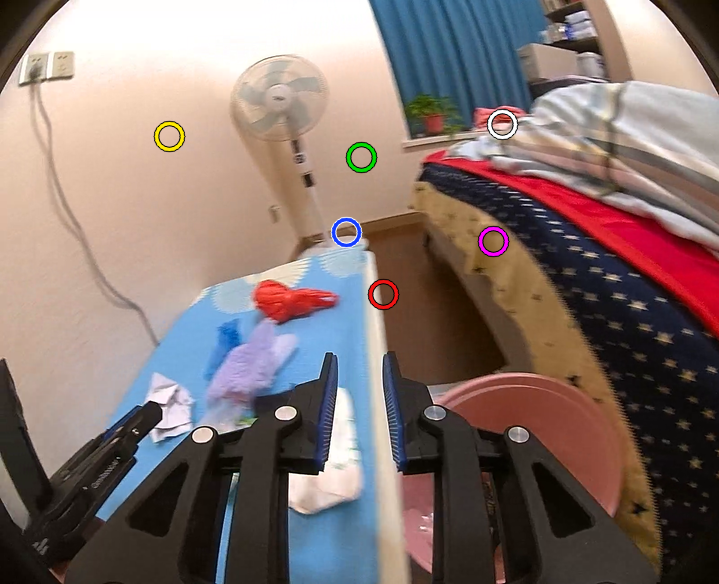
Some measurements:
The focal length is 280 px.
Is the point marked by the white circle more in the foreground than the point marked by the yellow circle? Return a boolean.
False
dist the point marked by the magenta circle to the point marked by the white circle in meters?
About 1.44 m.
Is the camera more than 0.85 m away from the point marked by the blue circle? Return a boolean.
True
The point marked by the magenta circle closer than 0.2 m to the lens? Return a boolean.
False
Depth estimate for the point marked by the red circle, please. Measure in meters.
About 1.10 m.
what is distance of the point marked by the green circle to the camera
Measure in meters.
About 1.41 m.
